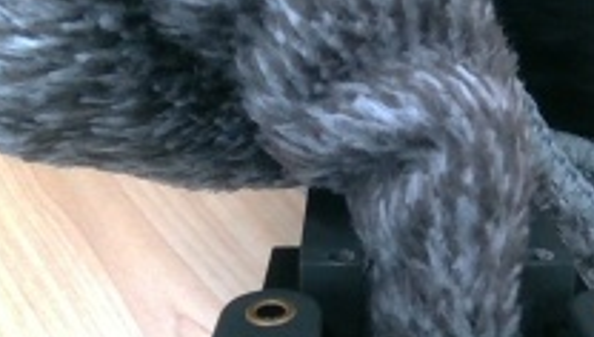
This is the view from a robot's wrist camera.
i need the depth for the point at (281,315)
About 3.0 in.
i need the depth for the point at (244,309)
About 3.0 in.
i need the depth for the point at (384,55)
About 2.9 in.
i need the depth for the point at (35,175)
About 8.7 in.
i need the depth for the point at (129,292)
About 7.6 in.
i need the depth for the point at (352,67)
About 3.0 in.
